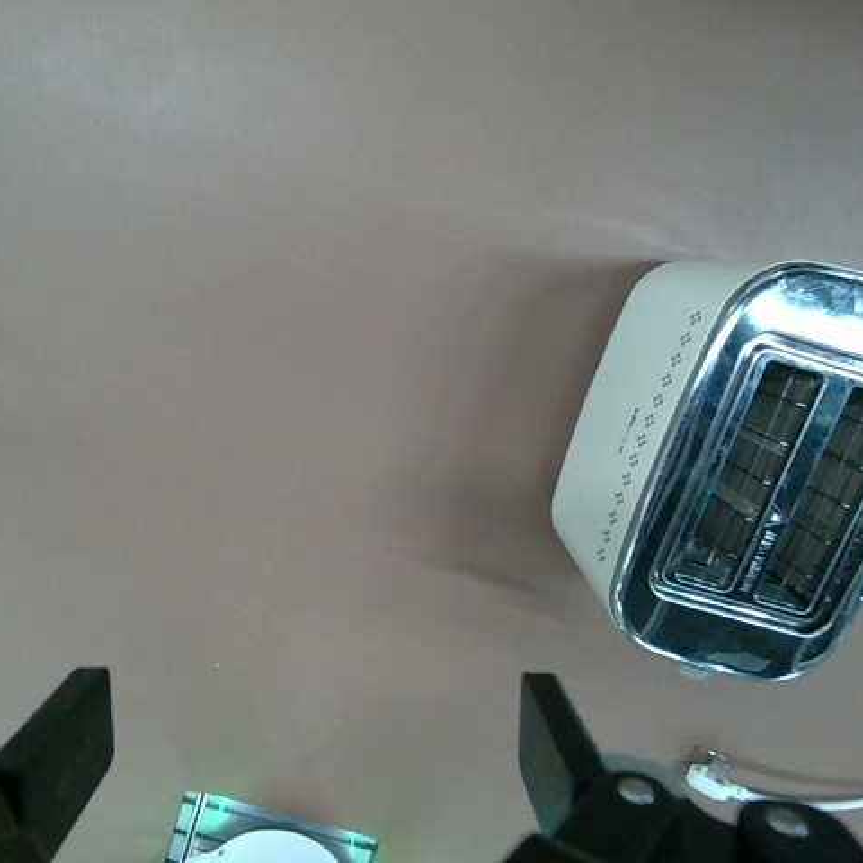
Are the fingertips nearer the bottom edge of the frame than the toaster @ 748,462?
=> Yes.
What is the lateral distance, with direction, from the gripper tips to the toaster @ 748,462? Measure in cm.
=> My estimate is 25 centimeters to the right.
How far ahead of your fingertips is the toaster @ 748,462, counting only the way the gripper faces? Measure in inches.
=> 10 inches more.
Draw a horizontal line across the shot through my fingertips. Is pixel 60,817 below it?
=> Yes.
